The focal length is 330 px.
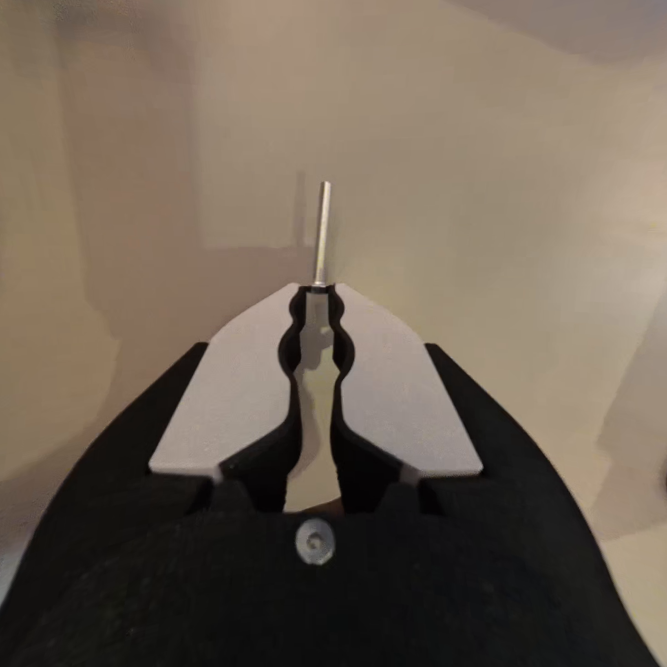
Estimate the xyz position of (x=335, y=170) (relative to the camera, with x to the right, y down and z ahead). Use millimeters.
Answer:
(1, -78, 151)

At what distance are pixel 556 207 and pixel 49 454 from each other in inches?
11.47

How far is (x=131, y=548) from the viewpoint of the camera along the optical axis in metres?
0.049

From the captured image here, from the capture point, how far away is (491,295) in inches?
7.22

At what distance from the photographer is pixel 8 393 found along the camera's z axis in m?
0.152

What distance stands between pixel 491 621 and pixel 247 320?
0.280ft

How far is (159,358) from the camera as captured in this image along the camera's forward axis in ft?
0.527

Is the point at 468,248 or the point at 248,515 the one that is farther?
the point at 468,248

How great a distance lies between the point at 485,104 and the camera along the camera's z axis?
0.154 m

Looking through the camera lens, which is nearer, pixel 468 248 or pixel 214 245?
pixel 214 245

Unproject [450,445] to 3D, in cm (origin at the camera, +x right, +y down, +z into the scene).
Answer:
(2.4, 2.2, 7.0)

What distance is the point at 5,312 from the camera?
142mm

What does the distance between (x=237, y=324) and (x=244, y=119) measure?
9.9 cm

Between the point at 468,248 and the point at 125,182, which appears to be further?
the point at 468,248

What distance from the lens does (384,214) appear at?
6.32 inches

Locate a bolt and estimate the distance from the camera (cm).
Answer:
(322, 231), 13.2 cm

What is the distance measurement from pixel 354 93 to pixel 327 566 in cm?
17.0

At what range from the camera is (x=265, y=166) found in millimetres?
145
